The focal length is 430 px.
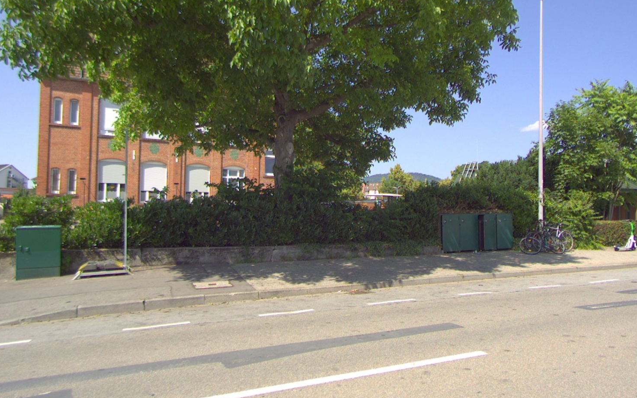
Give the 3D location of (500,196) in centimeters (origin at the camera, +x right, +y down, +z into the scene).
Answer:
(644, -7, 1506)

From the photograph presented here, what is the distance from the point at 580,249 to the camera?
48.4 ft

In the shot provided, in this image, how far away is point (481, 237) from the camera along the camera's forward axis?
47.3 ft

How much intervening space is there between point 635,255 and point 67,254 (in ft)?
52.6

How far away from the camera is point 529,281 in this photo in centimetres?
916

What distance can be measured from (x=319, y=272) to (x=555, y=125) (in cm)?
1414

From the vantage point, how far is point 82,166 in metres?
27.4

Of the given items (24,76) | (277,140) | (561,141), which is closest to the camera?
(24,76)

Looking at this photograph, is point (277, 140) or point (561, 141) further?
point (561, 141)

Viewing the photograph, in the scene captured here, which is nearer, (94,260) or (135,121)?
(94,260)

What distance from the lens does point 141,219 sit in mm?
10049

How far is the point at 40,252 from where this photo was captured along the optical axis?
8926 millimetres

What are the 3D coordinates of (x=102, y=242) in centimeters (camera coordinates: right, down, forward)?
(-502, 97, 988)

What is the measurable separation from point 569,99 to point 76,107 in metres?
28.1

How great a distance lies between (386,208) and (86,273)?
8068 mm

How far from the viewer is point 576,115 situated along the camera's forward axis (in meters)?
17.2

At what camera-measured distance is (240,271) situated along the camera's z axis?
9770 millimetres

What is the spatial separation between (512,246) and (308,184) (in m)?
7.48

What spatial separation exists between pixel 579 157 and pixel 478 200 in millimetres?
6283

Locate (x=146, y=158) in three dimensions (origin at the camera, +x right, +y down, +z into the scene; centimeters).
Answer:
(-1179, -265, 2918)

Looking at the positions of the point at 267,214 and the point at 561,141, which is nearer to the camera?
the point at 267,214

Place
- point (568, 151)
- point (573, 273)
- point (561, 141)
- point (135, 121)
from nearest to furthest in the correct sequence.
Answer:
point (573, 273) < point (135, 121) < point (561, 141) < point (568, 151)

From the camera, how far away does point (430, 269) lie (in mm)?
10423
